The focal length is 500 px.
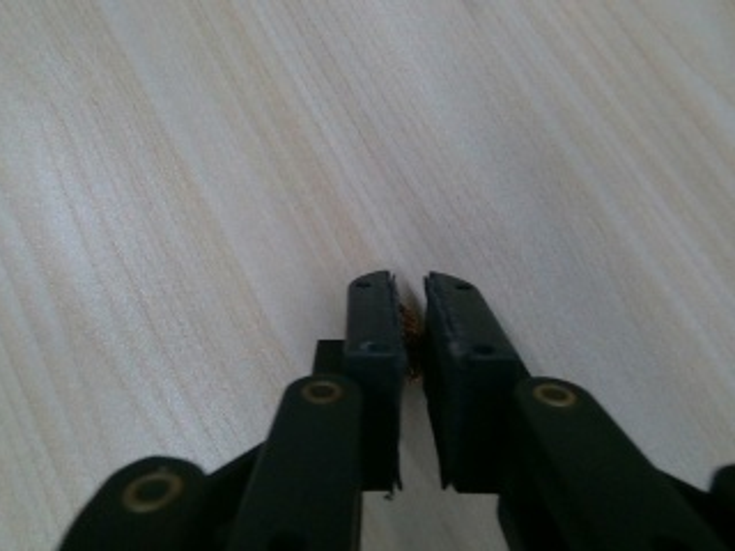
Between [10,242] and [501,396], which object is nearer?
[501,396]

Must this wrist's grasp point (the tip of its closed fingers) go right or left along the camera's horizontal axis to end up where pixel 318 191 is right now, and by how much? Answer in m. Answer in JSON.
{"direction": "left", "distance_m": 0.018}

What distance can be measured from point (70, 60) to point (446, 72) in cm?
9.1

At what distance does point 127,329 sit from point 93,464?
0.030 m

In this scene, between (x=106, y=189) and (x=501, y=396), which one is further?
(x=106, y=189)

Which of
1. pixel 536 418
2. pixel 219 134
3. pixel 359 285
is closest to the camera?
pixel 536 418

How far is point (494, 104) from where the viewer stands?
0.122 m

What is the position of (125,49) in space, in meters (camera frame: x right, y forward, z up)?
(-0.058, 0.118, 0.055)

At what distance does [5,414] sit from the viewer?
0.106 metres

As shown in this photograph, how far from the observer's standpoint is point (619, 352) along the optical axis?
0.383 feet

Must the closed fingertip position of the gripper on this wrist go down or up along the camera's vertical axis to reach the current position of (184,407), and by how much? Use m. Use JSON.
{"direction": "down", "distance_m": 0.023}

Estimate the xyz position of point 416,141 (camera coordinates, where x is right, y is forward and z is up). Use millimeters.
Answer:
(12, 120, 32)

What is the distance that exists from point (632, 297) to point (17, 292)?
0.463 feet

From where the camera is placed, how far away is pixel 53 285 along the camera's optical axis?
110 mm

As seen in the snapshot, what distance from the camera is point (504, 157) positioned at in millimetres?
121

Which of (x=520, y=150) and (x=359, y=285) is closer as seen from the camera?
(x=359, y=285)

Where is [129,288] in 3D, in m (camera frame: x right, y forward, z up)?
(-0.054, 0.111, -0.003)

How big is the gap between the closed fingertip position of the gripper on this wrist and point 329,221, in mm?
25

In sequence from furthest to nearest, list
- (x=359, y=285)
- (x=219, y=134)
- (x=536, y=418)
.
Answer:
(x=219, y=134) → (x=359, y=285) → (x=536, y=418)

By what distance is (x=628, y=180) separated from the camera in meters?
0.122

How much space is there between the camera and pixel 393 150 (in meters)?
0.119

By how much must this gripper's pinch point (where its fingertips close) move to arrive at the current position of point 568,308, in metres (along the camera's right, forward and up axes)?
(0.040, 0.005, -0.001)

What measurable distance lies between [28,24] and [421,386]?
0.125 meters

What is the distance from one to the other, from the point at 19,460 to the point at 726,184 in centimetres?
17.6

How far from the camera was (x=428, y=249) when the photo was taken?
0.117 meters

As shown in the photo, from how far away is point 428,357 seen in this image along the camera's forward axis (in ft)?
0.286

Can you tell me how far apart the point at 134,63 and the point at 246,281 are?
6.0 centimetres
